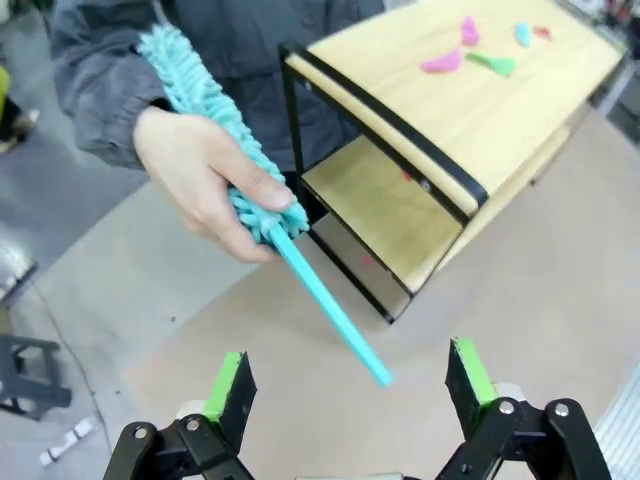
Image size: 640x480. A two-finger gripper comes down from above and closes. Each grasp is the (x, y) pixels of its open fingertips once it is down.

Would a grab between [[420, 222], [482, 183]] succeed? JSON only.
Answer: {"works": false, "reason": "off_balance"}

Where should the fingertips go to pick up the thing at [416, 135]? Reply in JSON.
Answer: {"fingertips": [[353, 117], [384, 99]]}

